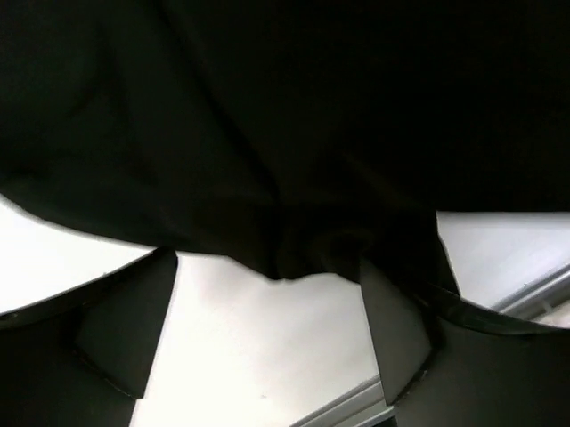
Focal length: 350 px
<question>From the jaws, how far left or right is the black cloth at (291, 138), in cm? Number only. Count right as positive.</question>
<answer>+1.1</answer>
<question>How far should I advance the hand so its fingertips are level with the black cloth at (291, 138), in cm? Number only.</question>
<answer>4.2</answer>
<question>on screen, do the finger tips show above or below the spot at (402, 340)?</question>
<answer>above</answer>
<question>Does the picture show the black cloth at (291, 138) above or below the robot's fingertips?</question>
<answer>above</answer>
